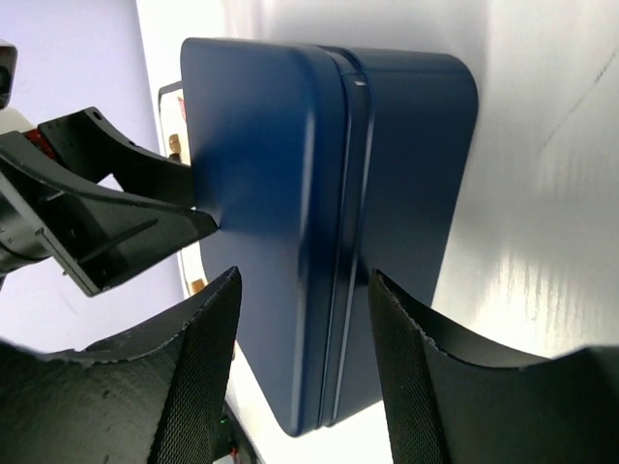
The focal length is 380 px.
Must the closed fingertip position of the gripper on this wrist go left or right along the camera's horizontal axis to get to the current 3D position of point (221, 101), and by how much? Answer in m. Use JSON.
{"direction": "left", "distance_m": 0.041}

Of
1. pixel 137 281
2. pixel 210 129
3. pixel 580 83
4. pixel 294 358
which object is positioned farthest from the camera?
pixel 137 281

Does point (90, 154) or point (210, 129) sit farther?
point (90, 154)

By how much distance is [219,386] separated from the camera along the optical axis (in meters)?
0.109

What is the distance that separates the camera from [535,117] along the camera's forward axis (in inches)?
4.98

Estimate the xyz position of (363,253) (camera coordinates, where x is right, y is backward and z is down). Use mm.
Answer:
(20, -142, 8)

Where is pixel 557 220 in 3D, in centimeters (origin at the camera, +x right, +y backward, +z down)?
(8.3, -12.6, -0.4)

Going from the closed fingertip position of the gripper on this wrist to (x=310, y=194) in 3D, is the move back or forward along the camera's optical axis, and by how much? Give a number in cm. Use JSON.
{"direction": "back", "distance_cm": 2.3}

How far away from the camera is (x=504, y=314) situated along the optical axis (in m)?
0.151

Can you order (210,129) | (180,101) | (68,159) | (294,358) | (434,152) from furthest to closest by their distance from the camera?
(180,101)
(68,159)
(210,129)
(294,358)
(434,152)

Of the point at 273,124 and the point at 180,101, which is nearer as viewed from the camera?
the point at 273,124

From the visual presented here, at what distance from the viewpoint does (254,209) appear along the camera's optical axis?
0.172 metres

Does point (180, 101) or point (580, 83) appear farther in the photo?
point (180, 101)

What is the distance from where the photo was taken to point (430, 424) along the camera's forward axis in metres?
0.072

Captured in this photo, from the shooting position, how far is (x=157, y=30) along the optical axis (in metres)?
0.580

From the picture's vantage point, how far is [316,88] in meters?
0.116

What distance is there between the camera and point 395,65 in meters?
0.128

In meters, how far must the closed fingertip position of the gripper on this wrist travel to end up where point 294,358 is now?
0.037

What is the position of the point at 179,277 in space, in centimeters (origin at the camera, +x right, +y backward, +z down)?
(-29.9, -85.8, 10.5)

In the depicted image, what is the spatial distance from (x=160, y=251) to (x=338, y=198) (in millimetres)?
147

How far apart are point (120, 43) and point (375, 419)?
778mm

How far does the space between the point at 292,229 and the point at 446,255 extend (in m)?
0.076

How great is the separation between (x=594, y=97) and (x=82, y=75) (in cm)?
80.7

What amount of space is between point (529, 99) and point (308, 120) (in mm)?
76

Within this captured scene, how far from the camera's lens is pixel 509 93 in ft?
0.435

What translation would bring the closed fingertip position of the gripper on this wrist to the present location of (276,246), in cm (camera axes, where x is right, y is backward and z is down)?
(-1.2, -0.8, -1.2)

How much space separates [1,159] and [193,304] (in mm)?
162
